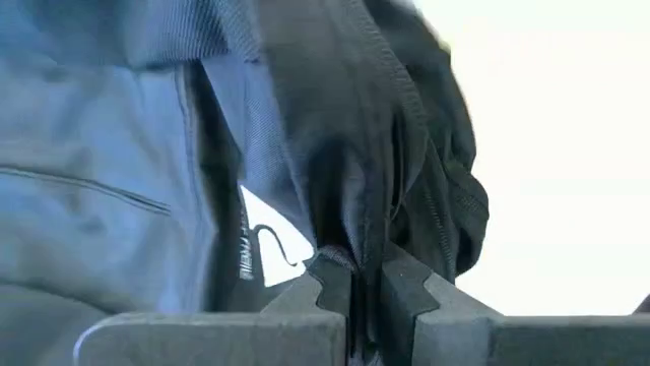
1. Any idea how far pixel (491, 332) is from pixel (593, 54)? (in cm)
distance from pixel (491, 332) to pixel (593, 54) is roughly 24.5cm
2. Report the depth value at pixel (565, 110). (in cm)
Seen from the camera, pixel (565, 110) lies at a depth of 21.2cm.
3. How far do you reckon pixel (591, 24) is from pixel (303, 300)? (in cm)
Measured in 3D, the distance from pixel (591, 24) to pixel (303, 300) is 25.1cm.
